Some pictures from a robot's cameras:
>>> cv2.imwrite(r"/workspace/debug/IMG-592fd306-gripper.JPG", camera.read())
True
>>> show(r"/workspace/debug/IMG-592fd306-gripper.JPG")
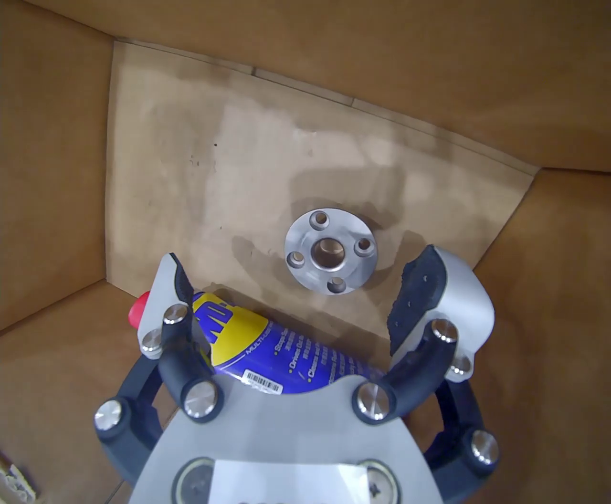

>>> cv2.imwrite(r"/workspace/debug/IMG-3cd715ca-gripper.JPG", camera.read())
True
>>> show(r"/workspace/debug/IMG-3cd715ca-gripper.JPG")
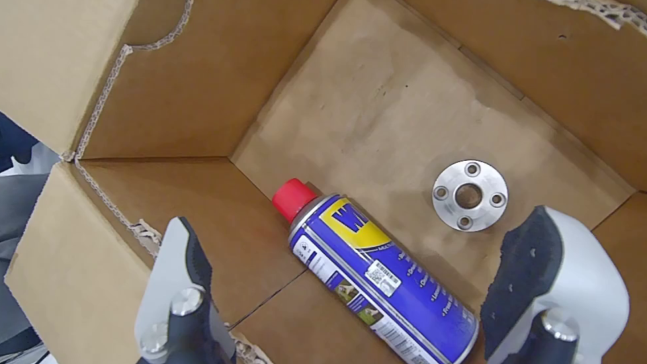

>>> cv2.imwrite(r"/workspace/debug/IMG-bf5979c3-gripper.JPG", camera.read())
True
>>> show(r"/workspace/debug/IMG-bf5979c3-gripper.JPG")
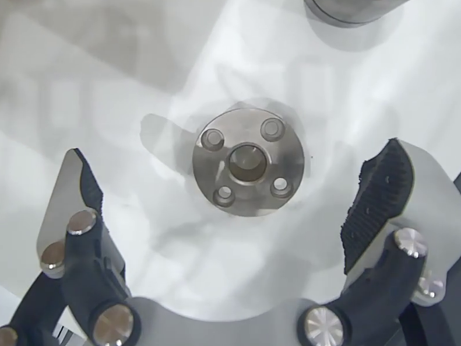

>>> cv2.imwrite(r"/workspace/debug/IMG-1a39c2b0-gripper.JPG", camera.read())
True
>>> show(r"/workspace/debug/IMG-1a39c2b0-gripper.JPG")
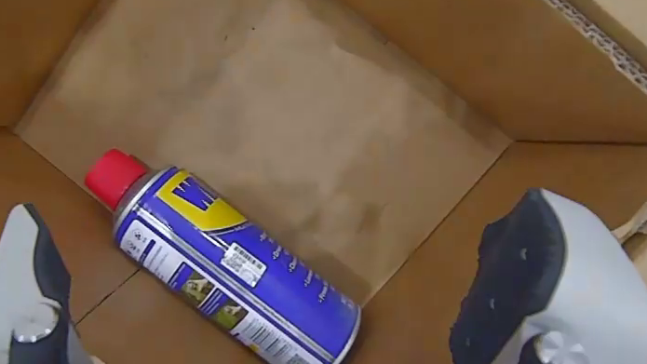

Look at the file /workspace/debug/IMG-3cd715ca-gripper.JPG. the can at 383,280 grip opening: 0.063 m
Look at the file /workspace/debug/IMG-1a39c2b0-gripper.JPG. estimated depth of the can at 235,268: 0.265 m
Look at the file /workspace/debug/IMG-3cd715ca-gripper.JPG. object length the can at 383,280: 0.198 m
